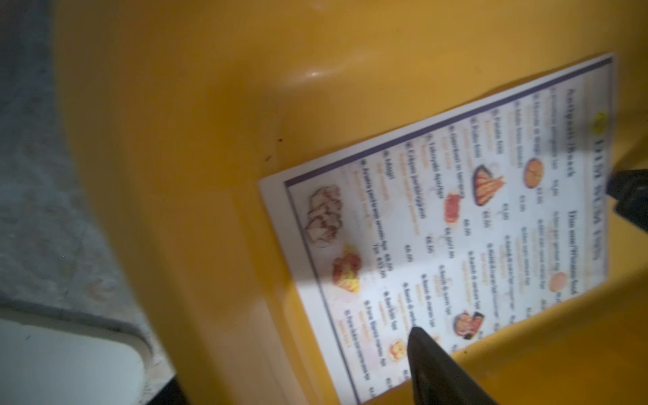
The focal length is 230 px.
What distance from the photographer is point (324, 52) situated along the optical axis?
0.096 metres

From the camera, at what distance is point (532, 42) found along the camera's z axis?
11.4 cm

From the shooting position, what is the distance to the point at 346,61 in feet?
0.327

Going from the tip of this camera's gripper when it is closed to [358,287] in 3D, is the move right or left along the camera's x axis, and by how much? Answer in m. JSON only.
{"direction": "right", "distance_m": 0.021}

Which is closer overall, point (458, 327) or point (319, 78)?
point (319, 78)

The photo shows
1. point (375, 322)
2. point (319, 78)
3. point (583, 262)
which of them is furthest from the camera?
point (583, 262)

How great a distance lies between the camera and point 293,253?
11.4 cm

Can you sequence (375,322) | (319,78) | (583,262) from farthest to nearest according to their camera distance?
(583,262)
(375,322)
(319,78)

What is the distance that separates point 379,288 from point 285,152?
0.275 ft

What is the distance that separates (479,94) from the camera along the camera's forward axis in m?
0.113

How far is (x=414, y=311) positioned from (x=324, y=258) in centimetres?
6.3

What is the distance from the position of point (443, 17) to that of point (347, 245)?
0.109 m

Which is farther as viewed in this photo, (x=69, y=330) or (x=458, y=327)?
(x=458, y=327)

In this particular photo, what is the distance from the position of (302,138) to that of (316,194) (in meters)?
0.025

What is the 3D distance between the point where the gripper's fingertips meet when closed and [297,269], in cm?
3.1

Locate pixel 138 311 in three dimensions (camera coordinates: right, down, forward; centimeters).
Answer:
(-9.1, 4.9, 11.4)

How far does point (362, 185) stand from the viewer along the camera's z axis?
0.110 metres

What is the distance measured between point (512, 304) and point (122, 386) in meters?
0.231

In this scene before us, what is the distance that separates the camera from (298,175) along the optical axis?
10.6 cm

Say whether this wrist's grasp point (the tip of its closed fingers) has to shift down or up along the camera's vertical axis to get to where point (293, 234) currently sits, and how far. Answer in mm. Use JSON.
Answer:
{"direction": "up", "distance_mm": 37}

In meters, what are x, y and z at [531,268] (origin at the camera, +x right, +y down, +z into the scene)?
(0.133, 0.037, 0.143)

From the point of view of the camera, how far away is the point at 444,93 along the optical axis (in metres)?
0.109

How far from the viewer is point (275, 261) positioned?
0.370ft

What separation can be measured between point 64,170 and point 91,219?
0.071 ft

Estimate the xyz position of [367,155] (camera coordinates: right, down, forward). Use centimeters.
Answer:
(2.3, -2.3, 10.8)

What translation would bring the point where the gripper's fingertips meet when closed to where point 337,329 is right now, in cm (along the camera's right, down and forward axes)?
(1.0, 1.4, 3.1)

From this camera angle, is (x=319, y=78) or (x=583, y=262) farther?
(x=583, y=262)
